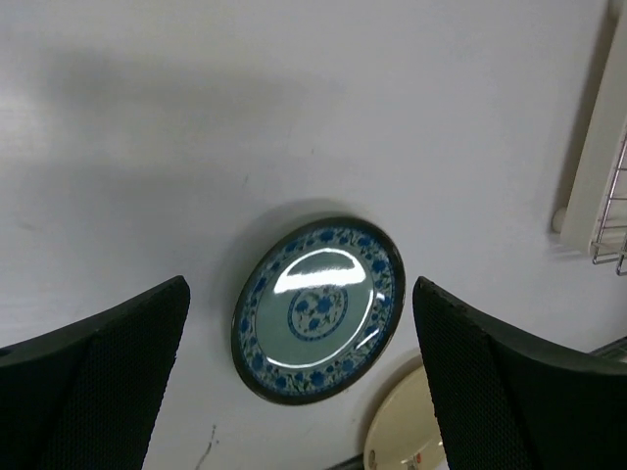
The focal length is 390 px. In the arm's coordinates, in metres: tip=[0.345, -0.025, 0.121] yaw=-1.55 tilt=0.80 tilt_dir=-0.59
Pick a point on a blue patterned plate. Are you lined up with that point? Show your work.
Blue patterned plate: pixel (318, 308)
Going straight down, the gripper lands at: (216, 226)
Offset right in the image ~ 0.076 m
Offset up in the image ~ -0.073 m
Image right, in the arm's axes = (cos(yaw), sin(yaw)) = (cos(-1.55), sin(-1.55)) = (0.021, -1.000)
Image up, in the arm's axes = (-sin(yaw), cos(yaw)) = (1.000, 0.021)
Move = offset right * image right + offset up * image up = 0.076 * (0.021, -1.000) + (-0.073) * (1.000, 0.021) = (-0.071, -0.078) m
Target = tip + move = (0.345, -0.025) + (-0.071, -0.078) = (0.274, -0.103) m
Length of the move = sqrt((-0.071)**2 + (-0.078)**2) = 0.105 m
Lined up (within 0.02 m)? 0.105 >= 0.02, so no
